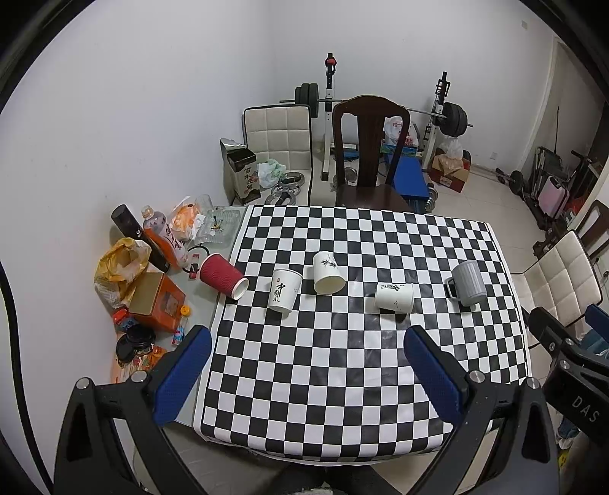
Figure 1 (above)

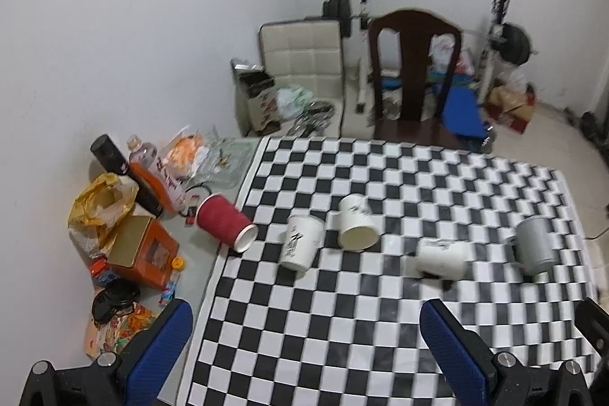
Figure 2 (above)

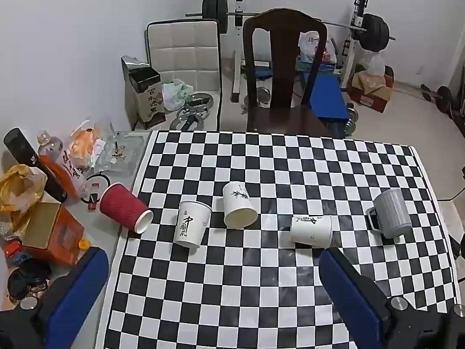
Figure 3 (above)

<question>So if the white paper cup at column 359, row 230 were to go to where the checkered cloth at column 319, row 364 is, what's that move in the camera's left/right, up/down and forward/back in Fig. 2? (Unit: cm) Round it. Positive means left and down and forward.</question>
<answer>(7, 22, -6)</answer>
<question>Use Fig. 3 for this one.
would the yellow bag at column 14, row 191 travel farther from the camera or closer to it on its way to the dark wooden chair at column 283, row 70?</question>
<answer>farther</answer>
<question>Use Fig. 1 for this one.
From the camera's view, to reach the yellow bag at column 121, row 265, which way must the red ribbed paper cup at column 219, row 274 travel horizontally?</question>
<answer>left</answer>
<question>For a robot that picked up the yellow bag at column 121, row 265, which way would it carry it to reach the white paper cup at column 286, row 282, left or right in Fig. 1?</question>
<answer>right</answer>
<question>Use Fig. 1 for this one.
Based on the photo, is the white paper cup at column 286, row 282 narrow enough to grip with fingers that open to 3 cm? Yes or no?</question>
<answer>No</answer>
